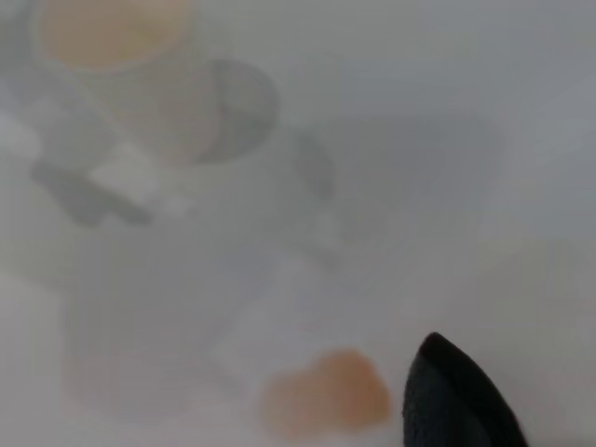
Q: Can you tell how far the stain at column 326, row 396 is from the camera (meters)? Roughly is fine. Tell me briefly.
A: Somewhere near 0.24 meters.
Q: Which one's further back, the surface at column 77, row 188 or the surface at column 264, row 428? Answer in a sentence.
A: That would be the surface at column 77, row 188.
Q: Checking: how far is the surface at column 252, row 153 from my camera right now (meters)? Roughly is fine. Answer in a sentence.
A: The camera is 0.31 meters from the surface at column 252, row 153.
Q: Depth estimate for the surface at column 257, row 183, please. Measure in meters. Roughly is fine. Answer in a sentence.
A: It's 0.30 meters away.
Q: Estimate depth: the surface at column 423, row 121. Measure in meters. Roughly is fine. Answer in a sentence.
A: I'd estimate 0.31 meters.
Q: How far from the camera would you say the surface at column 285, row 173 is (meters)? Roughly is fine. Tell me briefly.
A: Somewhere near 0.30 meters.
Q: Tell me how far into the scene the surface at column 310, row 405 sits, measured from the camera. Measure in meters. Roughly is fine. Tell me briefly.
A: 0.24 meters from the camera.
